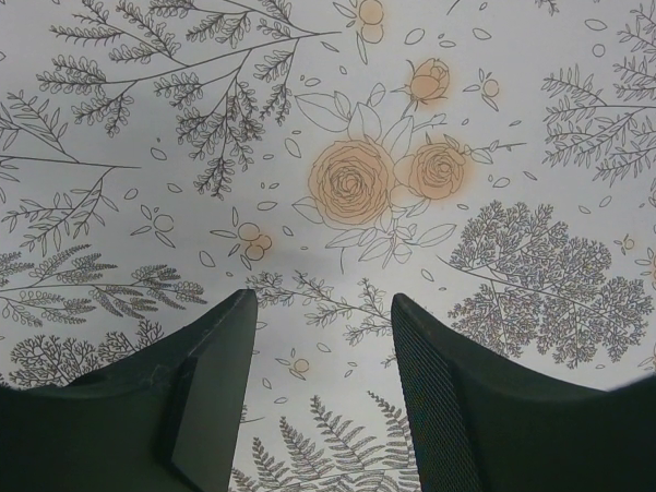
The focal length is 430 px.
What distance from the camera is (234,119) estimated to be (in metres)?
0.180

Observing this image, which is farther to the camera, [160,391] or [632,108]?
[632,108]

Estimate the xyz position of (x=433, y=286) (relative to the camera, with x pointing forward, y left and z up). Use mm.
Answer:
(213, -53, -20)

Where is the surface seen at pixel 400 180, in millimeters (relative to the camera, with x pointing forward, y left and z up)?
(198, -33, 30)

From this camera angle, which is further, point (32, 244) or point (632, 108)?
point (632, 108)

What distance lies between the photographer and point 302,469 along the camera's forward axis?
0.226 metres

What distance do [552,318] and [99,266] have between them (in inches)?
8.92

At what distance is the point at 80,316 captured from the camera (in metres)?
0.189

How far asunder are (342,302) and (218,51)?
123 millimetres

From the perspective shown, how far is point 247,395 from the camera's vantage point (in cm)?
21.1

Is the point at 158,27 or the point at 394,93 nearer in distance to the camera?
the point at 158,27

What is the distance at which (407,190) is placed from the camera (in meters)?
0.199

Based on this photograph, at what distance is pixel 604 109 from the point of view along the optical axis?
0.206 meters

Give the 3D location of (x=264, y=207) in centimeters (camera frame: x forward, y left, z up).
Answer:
(19.1, 2.8, 1.7)

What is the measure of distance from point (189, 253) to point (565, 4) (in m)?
0.202

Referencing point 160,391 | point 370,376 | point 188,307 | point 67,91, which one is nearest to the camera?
point 160,391

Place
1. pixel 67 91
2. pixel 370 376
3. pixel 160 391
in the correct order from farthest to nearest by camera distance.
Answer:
pixel 370 376
pixel 67 91
pixel 160 391

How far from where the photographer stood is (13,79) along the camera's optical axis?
0.164 m

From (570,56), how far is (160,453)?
0.737 ft

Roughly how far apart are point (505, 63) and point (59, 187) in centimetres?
20.1

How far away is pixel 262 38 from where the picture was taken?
0.573ft

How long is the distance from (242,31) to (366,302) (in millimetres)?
132

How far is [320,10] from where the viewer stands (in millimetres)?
175
